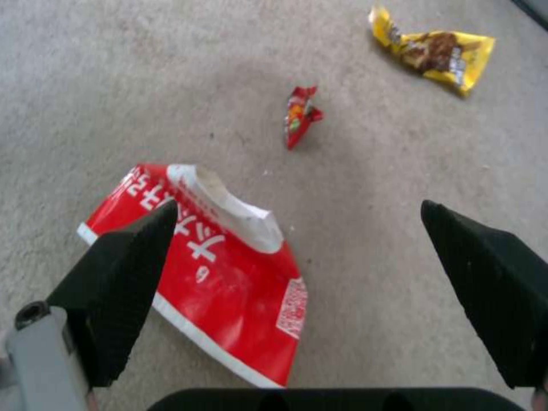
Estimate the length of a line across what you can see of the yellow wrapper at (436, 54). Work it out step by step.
Physical span ≈ 17.8 cm
Edges: (376, 38), (484, 68)
Apparent span = sqrt((484 - 376)^2 + (68 - 38)^2) = 112 px
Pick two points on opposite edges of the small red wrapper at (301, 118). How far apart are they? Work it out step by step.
Physical span ≈ 4.4 cm
Edges: (285, 118), (322, 118)
Apparent span = 322 - 285 = 37 px
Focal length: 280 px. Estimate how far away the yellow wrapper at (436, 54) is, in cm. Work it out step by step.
Depth = focal length * physical span / apparent span = 280 * 17.8 / 112 = 44.5 cm
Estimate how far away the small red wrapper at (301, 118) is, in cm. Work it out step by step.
Depth = focal length * physical span / apparent span = 280 * 4.4 / 37 = 33.3 cm
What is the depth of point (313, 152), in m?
0.32
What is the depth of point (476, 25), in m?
0.63
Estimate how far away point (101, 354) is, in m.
0.07
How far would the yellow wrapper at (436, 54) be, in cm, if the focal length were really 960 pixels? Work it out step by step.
Depth = focal length * physical span / apparent span = 960 * 17.8 / 112 = 152.6 cm
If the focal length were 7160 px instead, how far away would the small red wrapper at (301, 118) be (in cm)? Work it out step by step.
Depth = focal length * physical span / apparent span = 7160 * 4.4 / 37 = 851.5 cm
